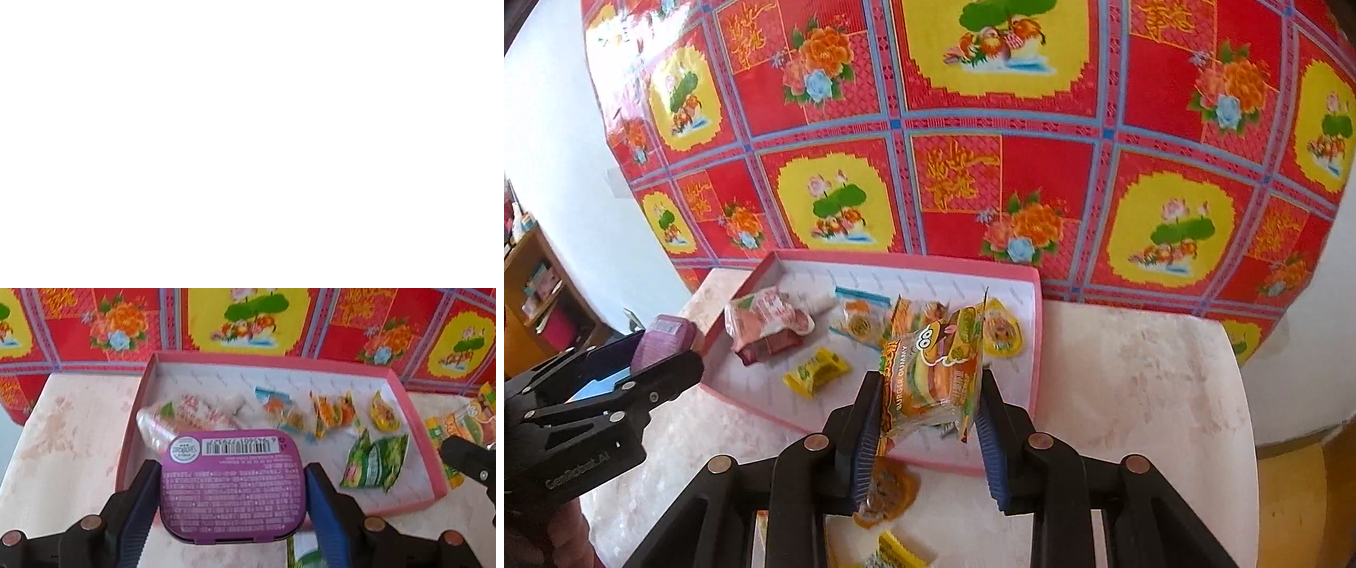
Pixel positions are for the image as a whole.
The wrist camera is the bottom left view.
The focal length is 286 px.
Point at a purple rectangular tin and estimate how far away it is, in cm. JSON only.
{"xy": [234, 492], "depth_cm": 10.4}
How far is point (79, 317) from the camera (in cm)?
25.4
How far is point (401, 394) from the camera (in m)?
0.285
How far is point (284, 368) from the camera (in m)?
0.311
